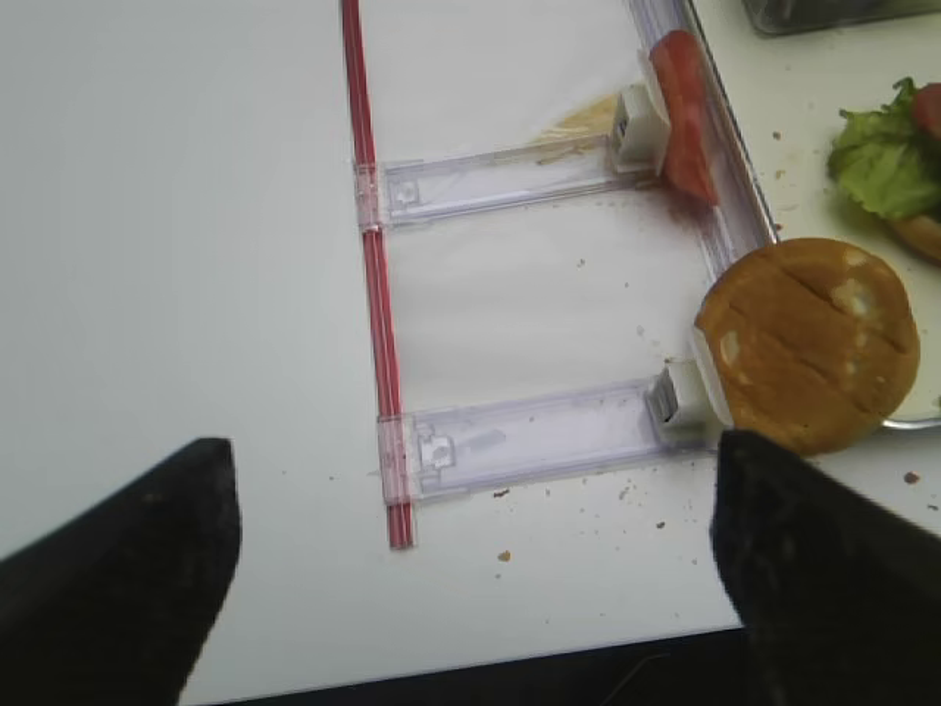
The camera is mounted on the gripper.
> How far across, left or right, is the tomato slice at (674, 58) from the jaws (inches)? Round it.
4 right
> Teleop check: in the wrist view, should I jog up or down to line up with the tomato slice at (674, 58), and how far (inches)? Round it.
2 up
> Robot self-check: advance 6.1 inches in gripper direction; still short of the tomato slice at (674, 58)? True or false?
True.
